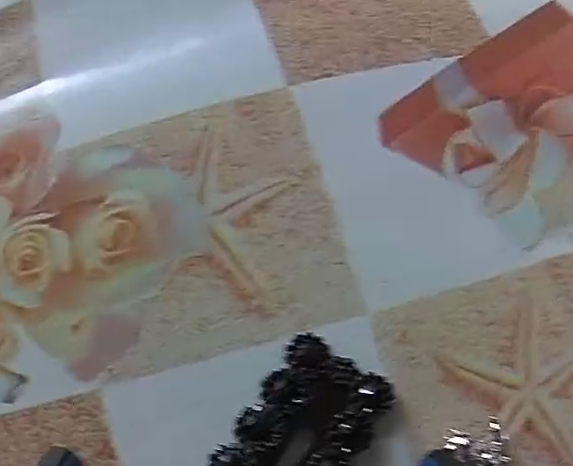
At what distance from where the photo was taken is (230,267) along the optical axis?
0.128 meters

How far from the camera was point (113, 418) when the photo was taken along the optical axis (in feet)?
0.382

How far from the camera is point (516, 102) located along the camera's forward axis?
0.147 m

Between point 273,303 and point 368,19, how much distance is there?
8.9 cm

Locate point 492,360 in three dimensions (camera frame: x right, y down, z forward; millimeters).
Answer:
(51, 30, 124)

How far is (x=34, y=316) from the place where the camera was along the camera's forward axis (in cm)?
12.3

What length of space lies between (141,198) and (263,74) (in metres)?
0.048

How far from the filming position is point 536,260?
132 mm

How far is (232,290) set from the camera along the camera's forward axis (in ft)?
0.416

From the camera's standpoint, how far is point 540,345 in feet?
0.412

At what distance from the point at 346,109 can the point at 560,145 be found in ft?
0.209

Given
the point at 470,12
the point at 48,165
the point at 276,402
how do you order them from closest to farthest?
the point at 276,402
the point at 48,165
the point at 470,12

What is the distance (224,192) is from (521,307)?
80 millimetres

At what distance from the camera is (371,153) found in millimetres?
139

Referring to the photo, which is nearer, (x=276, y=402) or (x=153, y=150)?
(x=276, y=402)

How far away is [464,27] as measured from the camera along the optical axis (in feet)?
0.505

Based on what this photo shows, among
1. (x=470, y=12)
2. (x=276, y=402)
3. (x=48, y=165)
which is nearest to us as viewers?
(x=276, y=402)

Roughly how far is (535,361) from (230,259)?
0.265 feet

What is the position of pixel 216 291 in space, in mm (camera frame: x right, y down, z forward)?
(-16, 14, 127)

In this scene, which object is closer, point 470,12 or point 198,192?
point 198,192

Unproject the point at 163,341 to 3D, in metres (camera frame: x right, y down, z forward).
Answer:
(-0.029, 0.025, 0.122)

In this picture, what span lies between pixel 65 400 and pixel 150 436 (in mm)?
23
